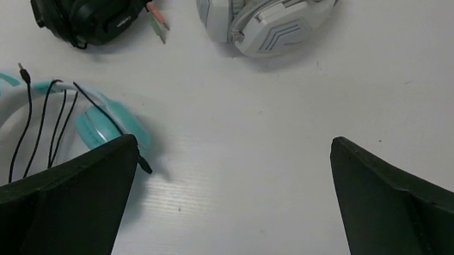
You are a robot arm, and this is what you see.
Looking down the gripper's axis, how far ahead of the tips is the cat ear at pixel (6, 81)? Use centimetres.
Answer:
21.3 centimetres.
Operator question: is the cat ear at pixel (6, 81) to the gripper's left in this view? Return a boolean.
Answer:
True
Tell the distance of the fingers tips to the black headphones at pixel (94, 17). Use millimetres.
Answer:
343 millimetres.
